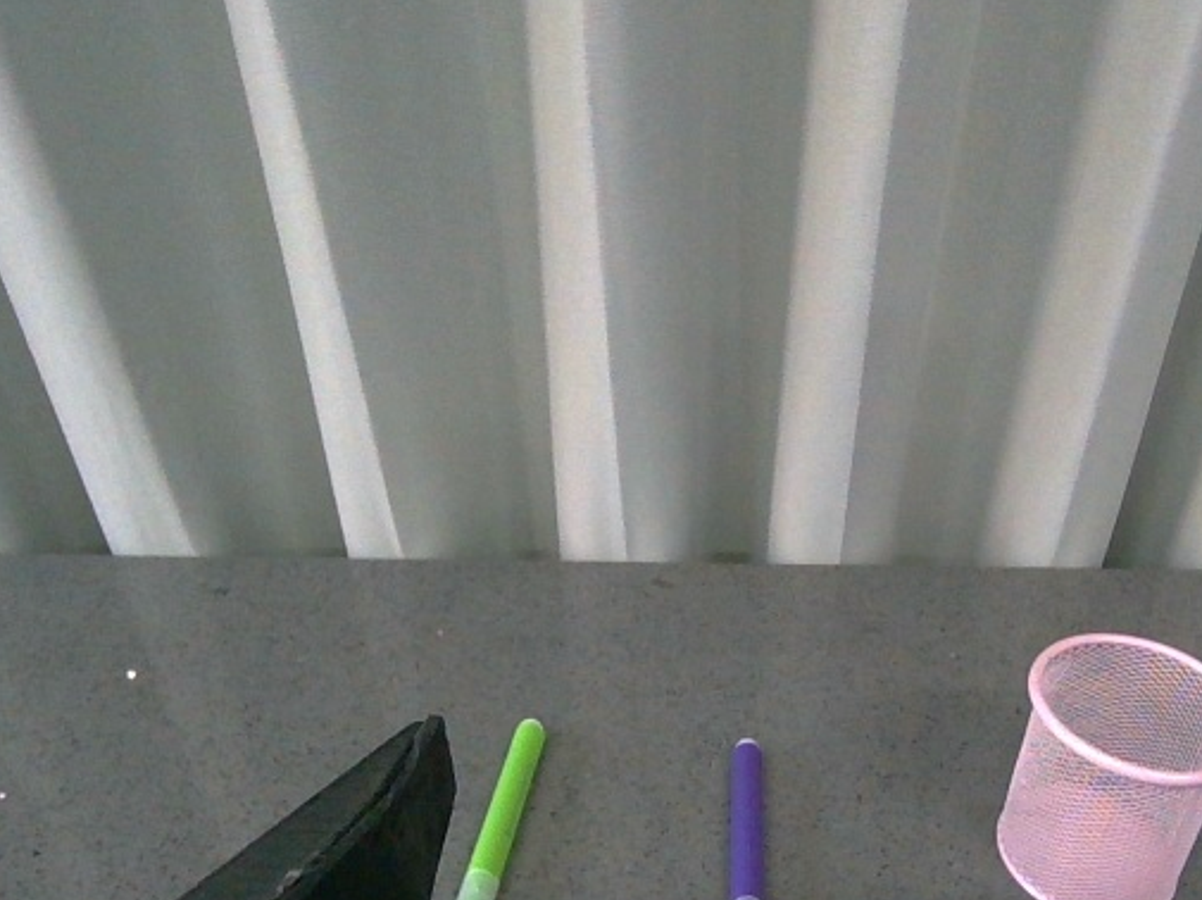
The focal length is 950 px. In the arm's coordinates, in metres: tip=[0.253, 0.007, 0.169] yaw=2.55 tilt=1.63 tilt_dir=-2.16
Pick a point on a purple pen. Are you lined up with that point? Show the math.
Purple pen: pixel (748, 870)
Spot straight below the gripper: below the picture
Offset right in the picture ≈ 0.001 m
Offset up in the picture ≈ 0.235 m
Picture right, in the arm's axes = (cos(yaw), sin(yaw)) = (cos(2.55), sin(2.55)) = (-0.830, 0.558)
Picture up, in the arm's axes = (-sin(yaw), cos(yaw)) = (-0.558, -0.830)
Move = offset right · picture right + offset up · picture up = 0.001 · (-0.830, 0.558) + 0.235 · (-0.558, -0.830) = (-0.132, -0.194) m
Target = tip + move = (0.253, 0.007) + (-0.132, -0.194) = (0.121, -0.187) m
Distance to move = √((-0.132)² + (-0.194)²) = 0.235 m
Lined up (within 0.02 m)? 0.235 ≥ 0.02, so no
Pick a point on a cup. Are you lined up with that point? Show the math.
Cup: pixel (1134, 720)
Spot straight below the gripper: below the picture
Offset right in the picture ≈ 0.180 m
Offset up in the picture ≈ 0.280 m
Picture right, in the arm's axes = (cos(yaw), sin(yaw)) = (cos(2.55), sin(2.55)) = (-0.830, 0.558)
Picture up, in the arm's axes = (-sin(yaw), cos(yaw)) = (-0.558, -0.830)
Move = offset right · picture right + offset up · picture up = 0.180 · (-0.830, 0.558) + 0.280 · (-0.558, -0.830) = (-0.306, -0.132) m
Target = tip + move = (0.253, 0.007) + (-0.306, -0.132) = (-0.053, -0.125) m
Distance to move = √((-0.306)² + (-0.132)²) = 0.333 m
Lined up (within 0.02 m)? 0.333 ≥ 0.02, so no
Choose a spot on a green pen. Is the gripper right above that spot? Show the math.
Green pen: pixel (479, 891)
Spot straight below the gripper: below the picture
Offset right in the picture ≈ -0.113 m
Offset up in the picture ≈ 0.218 m
Picture right, in the arm's axes = (cos(yaw), sin(yaw)) = (cos(2.55), sin(2.55)) = (-0.830, 0.558)
Picture up, in the arm's axes = (-sin(yaw), cos(yaw)) = (-0.558, -0.830)
Move = offset right · picture right + offset up · picture up = -0.113 · (-0.830, 0.558) + 0.218 · (-0.558, -0.830) = (-0.028, -0.244) m
Target = tip + move = (0.253, 0.007) + (-0.028, -0.244) = (0.225, -0.237) m
Distance to move = √((-0.028)² + (-0.244)²) = 0.246 m
Lined up (within 0.02 m)? 0.246 ≥ 0.02, so no
